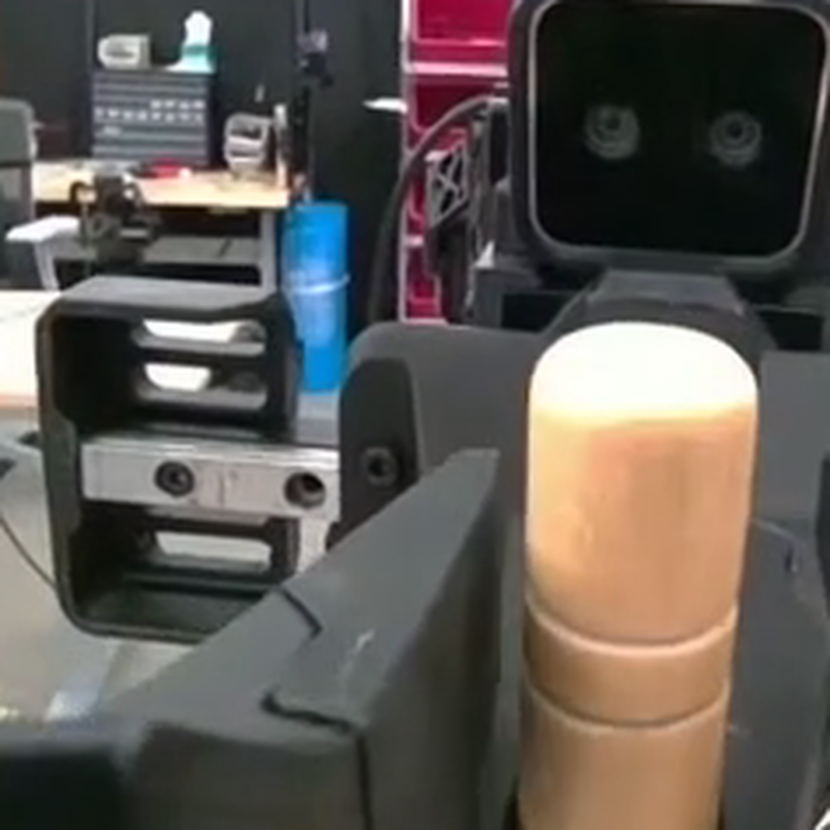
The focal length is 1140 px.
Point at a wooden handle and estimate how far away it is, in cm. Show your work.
Pixel: (646, 390)
Edge pixels: (528, 626), (735, 634)
Span in the image = √((735 − 528)² + (634 − 626)²) = 207 px
Actual span ≈ 1.5 cm
Depth = focal length × actual span ÷ span in the image = 1140 × 1.5 ÷ 207 = 8.3 cm
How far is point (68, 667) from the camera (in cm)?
241.4
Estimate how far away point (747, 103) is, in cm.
16.6
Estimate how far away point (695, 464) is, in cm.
7.8
